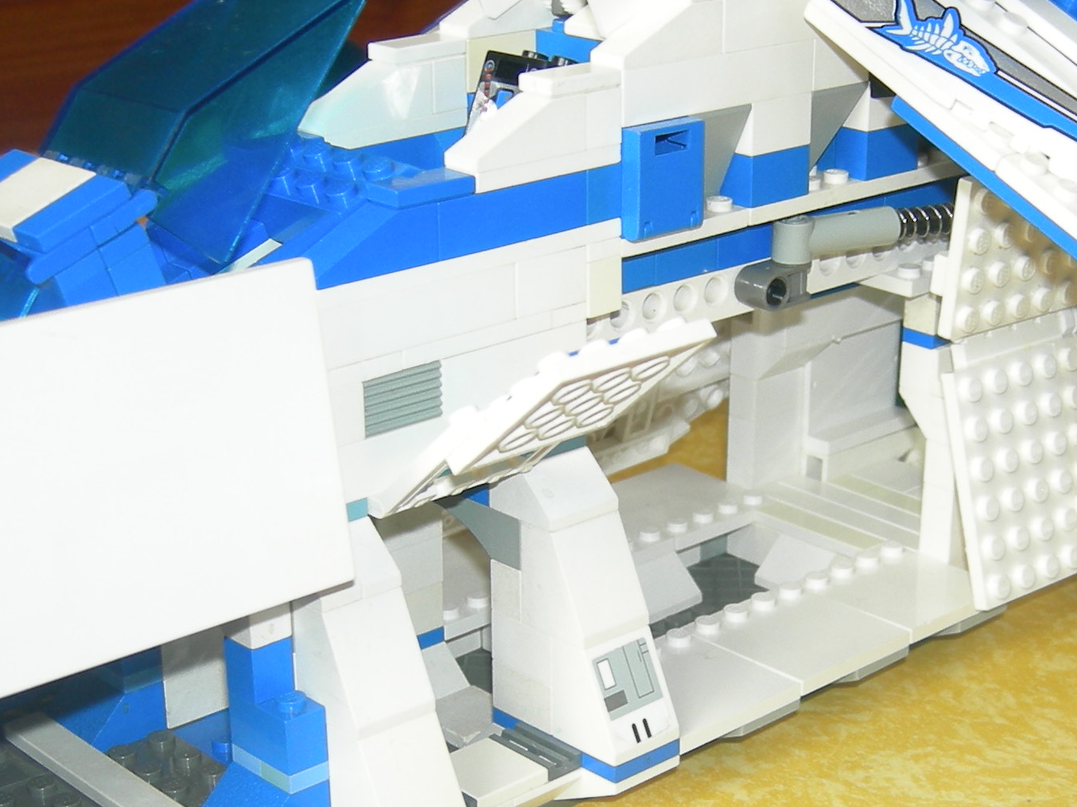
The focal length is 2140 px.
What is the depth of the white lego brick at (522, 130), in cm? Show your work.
Edge pixels: (443, 155), (620, 115)
True span ≈ 3.0 cm
Span in pixels = √((620 - 443)² + (155 - 115)²) = 181 px
Distance from the camera = focal length × true span / span in pixels = 2140 × 3.0 / 181 = 35.5 cm
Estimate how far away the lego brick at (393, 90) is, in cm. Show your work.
Edge pixels: (301, 121), (468, 90)
True span ≈ 3.0 cm
Span in pixels = √((468 - 301)² + (121 - 90)²) = 170 px
Distance from the camera = focal length × true span / span in pixels = 2140 × 3.0 / 170 = 37.8 cm
